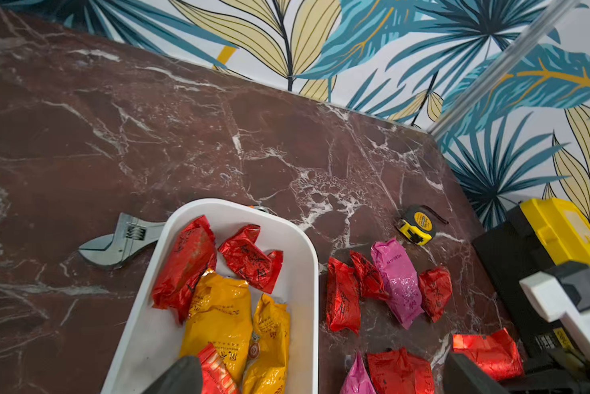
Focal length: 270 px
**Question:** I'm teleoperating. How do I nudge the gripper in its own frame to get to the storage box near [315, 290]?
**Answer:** Left by 7 mm, down by 116 mm, forward by 166 mm

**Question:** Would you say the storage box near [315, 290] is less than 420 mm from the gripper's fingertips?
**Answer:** Yep

